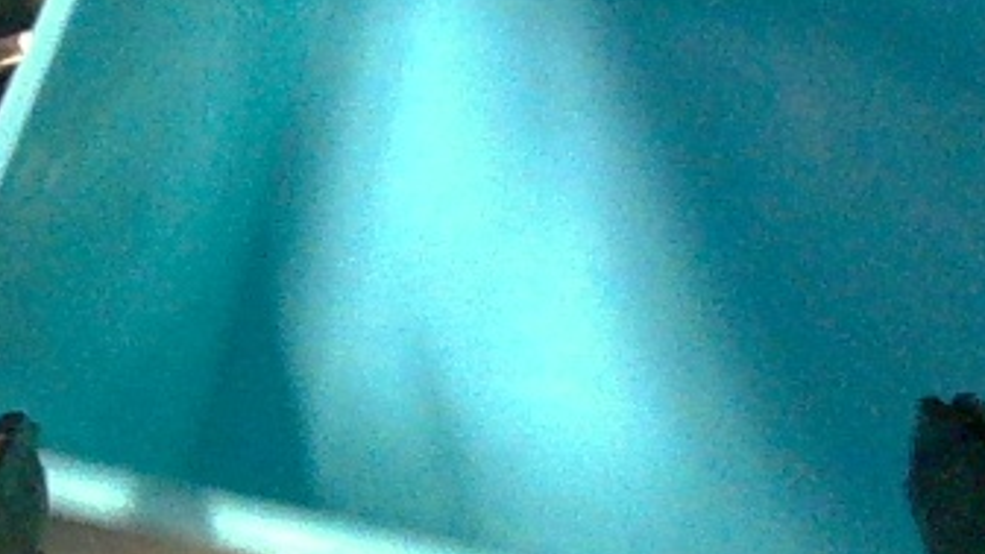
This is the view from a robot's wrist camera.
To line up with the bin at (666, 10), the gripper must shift right.
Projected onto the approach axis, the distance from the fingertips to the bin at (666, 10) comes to 15.2 cm.
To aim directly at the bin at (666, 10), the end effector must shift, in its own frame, down.
